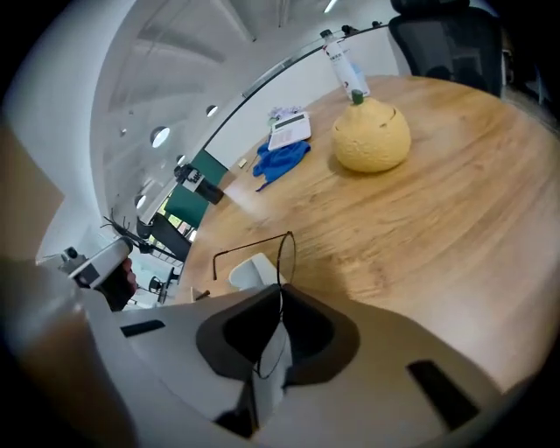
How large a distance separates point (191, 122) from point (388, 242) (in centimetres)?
628.1

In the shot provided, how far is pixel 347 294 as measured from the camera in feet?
0.32

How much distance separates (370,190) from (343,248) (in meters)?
0.07

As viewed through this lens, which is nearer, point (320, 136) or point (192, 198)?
point (320, 136)

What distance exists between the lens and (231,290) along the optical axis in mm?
189

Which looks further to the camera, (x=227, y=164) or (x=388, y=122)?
(x=227, y=164)

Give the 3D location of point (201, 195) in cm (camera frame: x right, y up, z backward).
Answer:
(-31.4, 10.4, -47.8)

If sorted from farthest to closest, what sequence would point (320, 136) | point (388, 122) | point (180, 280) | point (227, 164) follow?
point (227, 164), point (180, 280), point (320, 136), point (388, 122)

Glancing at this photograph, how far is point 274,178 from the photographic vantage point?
0.28 meters

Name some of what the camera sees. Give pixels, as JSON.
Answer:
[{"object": "glasses", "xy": [278, 262]}]

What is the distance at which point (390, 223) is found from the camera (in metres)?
0.10

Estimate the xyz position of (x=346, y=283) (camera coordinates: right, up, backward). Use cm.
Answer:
(5.7, -5.4, -10.2)

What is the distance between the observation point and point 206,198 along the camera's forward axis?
491mm

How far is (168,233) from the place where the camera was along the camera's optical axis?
0.97 metres

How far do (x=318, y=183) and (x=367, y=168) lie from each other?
73 mm

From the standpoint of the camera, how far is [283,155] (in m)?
0.29

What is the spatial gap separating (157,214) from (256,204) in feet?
3.66

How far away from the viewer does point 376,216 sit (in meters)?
0.11
